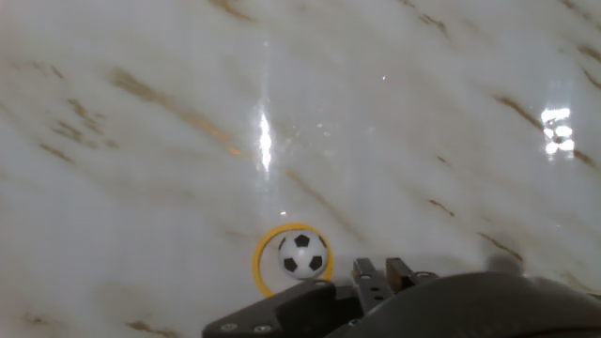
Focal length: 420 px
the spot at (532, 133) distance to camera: 330 mm
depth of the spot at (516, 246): 322 mm
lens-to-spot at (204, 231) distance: 319 mm
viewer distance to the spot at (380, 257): 319 mm
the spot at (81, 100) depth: 327 mm
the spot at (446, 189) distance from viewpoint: 325 mm
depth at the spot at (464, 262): 320 mm
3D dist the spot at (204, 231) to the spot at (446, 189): 187 mm
